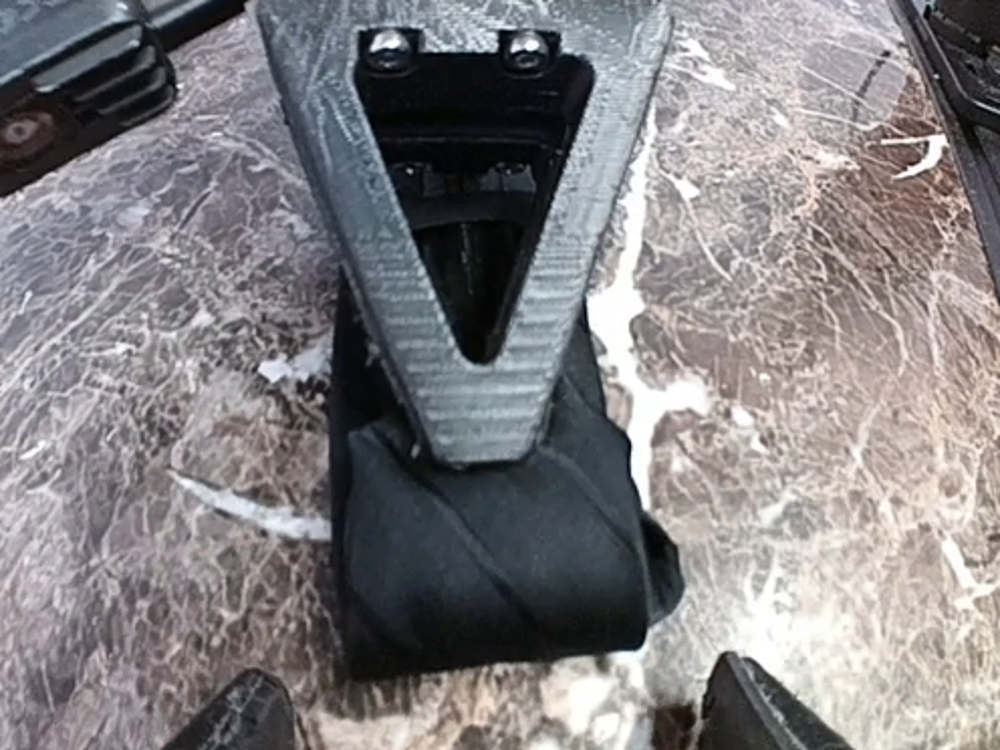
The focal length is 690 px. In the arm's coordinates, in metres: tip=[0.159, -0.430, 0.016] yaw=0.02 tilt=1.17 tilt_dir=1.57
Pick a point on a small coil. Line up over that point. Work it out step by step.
Small coil: at (486, 547)
Where the gripper would land: (498, 714)
Error right in the picture ≈ -0.003 m
Error up in the picture ≈ 0.018 m
Picture right, in the arm's axes = (cos(yaw), sin(yaw)) = (cos(0.02), sin(0.02)) = (1.000, 0.020)
Picture up, in the arm's axes = (-sin(yaw), cos(yaw)) = (-0.020, 1.000)
Move = error right · picture right + error up · picture up = -0.003 · (1.000, 0.020) + 0.018 · (-0.020, 1.000) = (-0.003, 0.018) m
New position = tip + move = (0.159, -0.430) + (-0.003, 0.018) = (0.156, -0.412) m
Distance to move = √((-0.003)² + 0.018²) = 0.018 m
Lined up before moving (within 0.02 m)? 0.018 < 0.02, so yes
